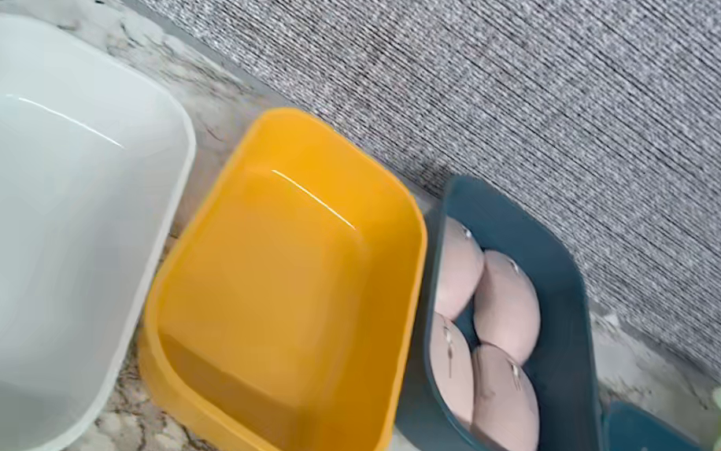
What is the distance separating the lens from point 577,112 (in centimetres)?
53.2

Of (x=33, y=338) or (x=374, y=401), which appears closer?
(x=33, y=338)

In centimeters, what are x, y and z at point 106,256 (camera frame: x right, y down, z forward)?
(-16.8, 2.0, 32.6)

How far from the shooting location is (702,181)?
56.8 centimetres

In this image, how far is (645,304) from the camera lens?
681mm

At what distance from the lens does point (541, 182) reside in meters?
0.587

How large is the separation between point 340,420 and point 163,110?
8.97 inches

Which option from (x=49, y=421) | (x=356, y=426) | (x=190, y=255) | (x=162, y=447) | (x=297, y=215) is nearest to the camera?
(x=49, y=421)

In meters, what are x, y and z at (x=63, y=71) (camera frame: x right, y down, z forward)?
(-0.204, -0.099, 0.328)

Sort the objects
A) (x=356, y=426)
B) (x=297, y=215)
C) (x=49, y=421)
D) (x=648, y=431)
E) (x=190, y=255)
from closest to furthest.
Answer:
(x=49, y=421)
(x=356, y=426)
(x=190, y=255)
(x=297, y=215)
(x=648, y=431)

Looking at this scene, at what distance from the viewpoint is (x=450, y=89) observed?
1.730ft

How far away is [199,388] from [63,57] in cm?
22.5

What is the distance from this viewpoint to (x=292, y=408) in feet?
1.167

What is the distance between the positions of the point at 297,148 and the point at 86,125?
165 mm

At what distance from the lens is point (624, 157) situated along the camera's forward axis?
22.00 inches

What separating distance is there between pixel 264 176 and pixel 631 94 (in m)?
0.331

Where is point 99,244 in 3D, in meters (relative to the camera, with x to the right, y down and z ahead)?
(-0.174, 0.012, 0.327)

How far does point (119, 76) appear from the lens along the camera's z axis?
0.335m

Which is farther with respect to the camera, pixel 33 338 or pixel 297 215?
pixel 297 215

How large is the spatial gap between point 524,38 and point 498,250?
0.601 ft

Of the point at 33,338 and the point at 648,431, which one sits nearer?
the point at 33,338

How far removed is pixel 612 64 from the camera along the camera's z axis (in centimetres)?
49.9

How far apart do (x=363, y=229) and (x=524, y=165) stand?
20.6 centimetres
